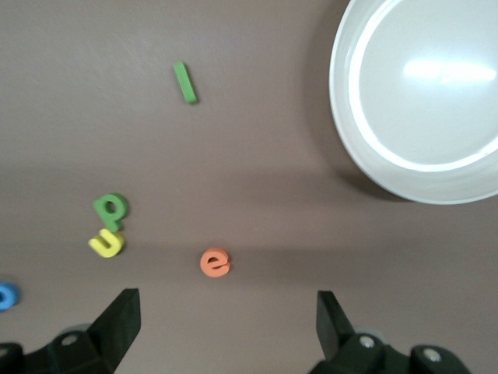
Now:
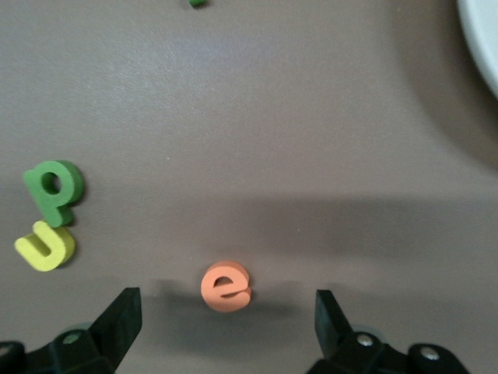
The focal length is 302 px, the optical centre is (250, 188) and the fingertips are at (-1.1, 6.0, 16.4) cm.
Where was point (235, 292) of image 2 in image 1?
[220, 265]
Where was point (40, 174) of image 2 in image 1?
[103, 202]
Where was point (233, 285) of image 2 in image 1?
[218, 262]
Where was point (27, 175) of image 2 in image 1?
[95, 203]
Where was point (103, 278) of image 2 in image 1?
[143, 260]
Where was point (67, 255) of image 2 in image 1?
[120, 247]
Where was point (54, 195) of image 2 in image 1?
[111, 214]
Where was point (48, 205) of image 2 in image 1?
[108, 219]
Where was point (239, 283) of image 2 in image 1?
[222, 260]
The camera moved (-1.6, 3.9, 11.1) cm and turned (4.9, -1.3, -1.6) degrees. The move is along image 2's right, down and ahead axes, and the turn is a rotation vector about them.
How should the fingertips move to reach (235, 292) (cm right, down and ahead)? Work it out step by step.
Match in image 1: (220, 265)
Lens distortion: small, but there's too little parallax to triangulate reliably
Depth by eye ~ 16.0 cm
Right of the camera = (x - centre x) * depth / focal length = (235 - 250) * 16.0 / 302 = -0.8 cm
Down from the camera = (y - centre y) * depth / focal length = (292 - 188) * 16.0 / 302 = 5.5 cm
Offset = (right, down, depth) - fingertips = (-0.8, 5.5, 16.0) - (-1.1, 6.0, 16.4) = (0.3, -0.5, -0.4) cm
Would the fingertips close on that exact spot? yes
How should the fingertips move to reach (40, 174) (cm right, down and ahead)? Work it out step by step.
Match in image 1: (103, 202)
Lens distortion: small
Corrected for the turn = (103, 202) rotated by (-4.9, 1.3, 1.6) degrees = (110, 224)
Parallax in x = 110 - 40 = 70 px
Pixels from centre = 110 - 250 = -140 px
Depth = (focal length * move right - pixels from centre * move ahead) / parallax = (302 * (-1.6) - (-140) * 11.1) / 70 = (-483.2 - (-1554)) / 70 = 1070.8 / 70 = 15.3 cm
Right of the camera ~ -10.8 cm
Down from the camera ~ -0.7 cm
Offset = (right, down, depth) - fingertips = (-10.8, -0.7, 15.3) - (-1.1, 6.0, 16.4) = (-9.7, -6.7, -1.1) cm
Would the fingertips close on that exact spot? no
